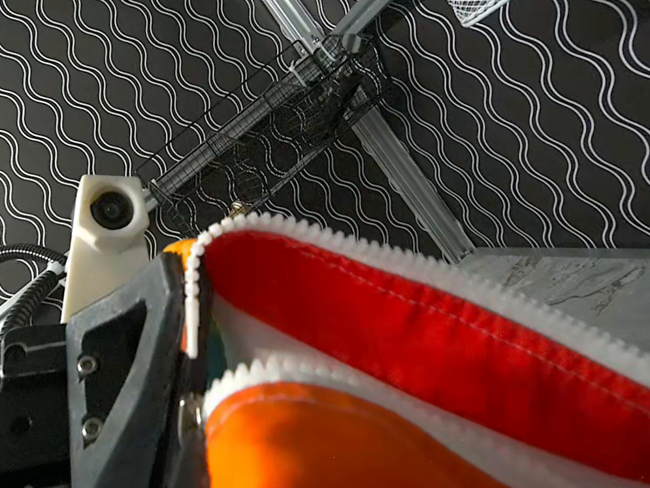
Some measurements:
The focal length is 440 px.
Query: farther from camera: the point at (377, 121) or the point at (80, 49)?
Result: the point at (377, 121)
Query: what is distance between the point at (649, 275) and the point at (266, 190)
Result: approx. 46.7 centimeters
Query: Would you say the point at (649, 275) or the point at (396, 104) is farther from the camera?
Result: the point at (396, 104)
